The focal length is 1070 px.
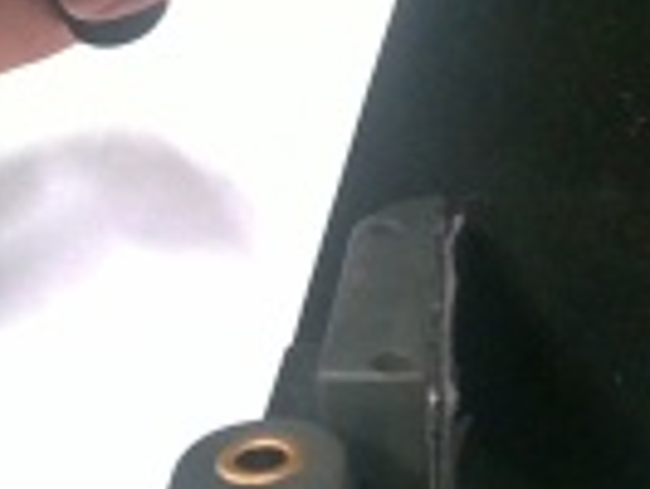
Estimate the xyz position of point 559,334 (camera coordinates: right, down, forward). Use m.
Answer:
(0.020, 0.008, 0.089)

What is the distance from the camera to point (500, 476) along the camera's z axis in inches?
3.74

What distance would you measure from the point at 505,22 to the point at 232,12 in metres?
0.242

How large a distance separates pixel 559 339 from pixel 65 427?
16.3 cm

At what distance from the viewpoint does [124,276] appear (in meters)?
0.260

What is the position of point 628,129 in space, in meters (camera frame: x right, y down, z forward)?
(0.025, -0.009, 0.084)

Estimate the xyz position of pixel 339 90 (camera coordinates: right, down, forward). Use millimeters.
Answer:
(5, -40, 276)

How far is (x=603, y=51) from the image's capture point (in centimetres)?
8.7

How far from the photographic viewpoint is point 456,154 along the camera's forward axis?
0.102 meters

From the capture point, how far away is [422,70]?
109mm

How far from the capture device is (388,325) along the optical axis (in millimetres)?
78

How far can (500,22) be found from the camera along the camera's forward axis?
0.320ft

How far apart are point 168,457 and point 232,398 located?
0.016 metres

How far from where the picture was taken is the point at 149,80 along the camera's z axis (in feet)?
1.052

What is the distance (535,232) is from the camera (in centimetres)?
9.2

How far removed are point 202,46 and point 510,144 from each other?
237 mm
